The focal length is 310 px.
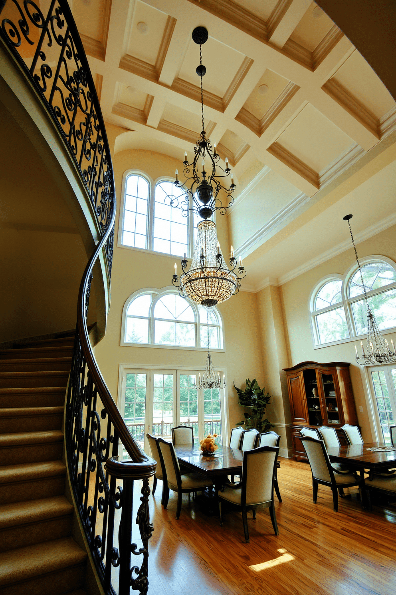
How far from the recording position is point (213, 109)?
247 inches

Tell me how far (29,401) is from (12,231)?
7.07ft

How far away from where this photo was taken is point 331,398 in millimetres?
7172

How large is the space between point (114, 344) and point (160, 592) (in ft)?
16.7

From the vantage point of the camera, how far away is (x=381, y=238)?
671 centimetres

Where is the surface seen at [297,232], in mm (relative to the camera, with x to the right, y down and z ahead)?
(2266, -1491, 7168)

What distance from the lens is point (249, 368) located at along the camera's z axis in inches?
355

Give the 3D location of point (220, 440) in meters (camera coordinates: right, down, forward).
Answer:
(0.57, 3.71, 8.12)

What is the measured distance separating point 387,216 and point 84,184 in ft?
20.3

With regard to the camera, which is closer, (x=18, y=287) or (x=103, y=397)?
(x=103, y=397)

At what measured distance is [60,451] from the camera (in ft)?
7.79

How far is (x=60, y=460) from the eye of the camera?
235cm

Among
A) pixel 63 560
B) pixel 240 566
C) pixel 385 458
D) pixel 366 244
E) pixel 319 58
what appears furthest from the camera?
pixel 366 244

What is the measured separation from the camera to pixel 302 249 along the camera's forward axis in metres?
7.95

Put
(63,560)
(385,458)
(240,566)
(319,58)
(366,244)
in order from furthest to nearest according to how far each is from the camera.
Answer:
1. (366,244)
2. (319,58)
3. (385,458)
4. (240,566)
5. (63,560)

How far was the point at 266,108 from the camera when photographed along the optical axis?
6168 mm

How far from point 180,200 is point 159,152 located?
1543 millimetres

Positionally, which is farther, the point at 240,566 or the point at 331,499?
the point at 331,499

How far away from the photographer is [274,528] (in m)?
3.52

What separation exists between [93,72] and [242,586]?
801 centimetres

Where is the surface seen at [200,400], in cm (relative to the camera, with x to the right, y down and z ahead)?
(8, 264, 805)

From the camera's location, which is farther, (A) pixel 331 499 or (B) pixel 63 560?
(A) pixel 331 499

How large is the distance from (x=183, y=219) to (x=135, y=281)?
2.67m
